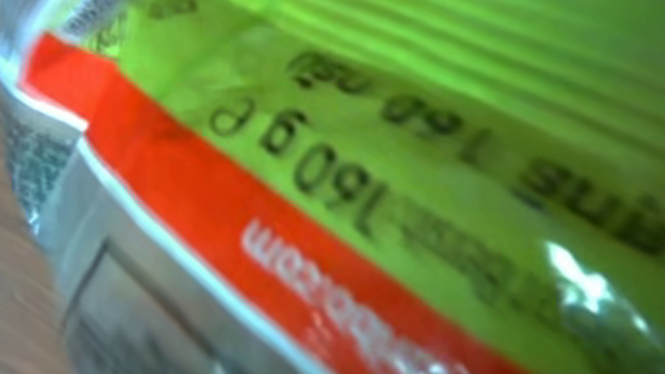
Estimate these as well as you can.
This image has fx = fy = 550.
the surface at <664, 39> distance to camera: 6.0 cm.
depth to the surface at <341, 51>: 7.9 cm.
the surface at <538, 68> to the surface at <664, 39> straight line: 1.4 cm.
